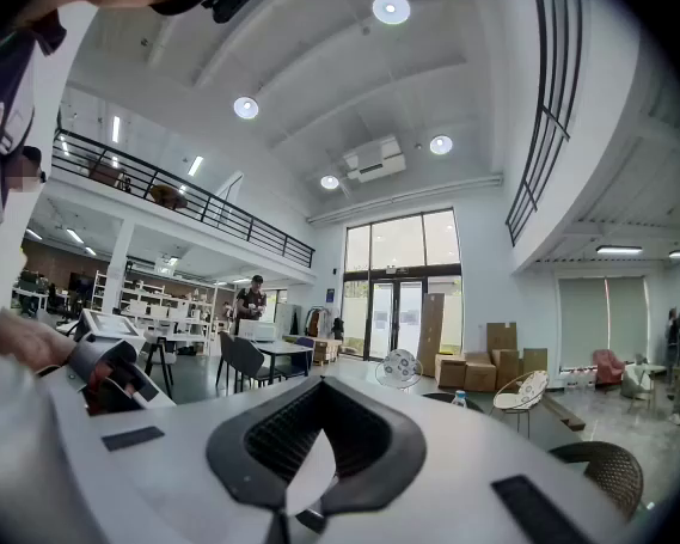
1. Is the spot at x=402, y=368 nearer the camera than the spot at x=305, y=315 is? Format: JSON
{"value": true}
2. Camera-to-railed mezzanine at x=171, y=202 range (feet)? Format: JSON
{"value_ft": 9.6}
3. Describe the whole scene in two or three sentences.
The camera looks over a pale surface with a dark, ridged gripper part in front, into a large white hall with round ceiling lights and tall glass doors. Black-railed upper levels run along both sides, and a person in a dark cap stands near a table on the left. Cardboard boxes, patterned round chairs and shelves are spread around the room.
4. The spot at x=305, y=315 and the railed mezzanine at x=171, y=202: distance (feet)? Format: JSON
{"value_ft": 15.5}
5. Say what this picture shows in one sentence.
A wide-angle view from a gripper camera shows a bright, high-ceilinged workspace with tables, chairs, cardboard boxes and a person standing in the background.
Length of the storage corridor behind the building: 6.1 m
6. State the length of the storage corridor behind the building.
The storage corridor is 6.1 m long.
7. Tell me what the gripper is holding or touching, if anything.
A white, pointed object, possibly part of the gripper
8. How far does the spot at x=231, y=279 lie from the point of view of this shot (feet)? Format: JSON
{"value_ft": 18.7}
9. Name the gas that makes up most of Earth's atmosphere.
Nitrogen
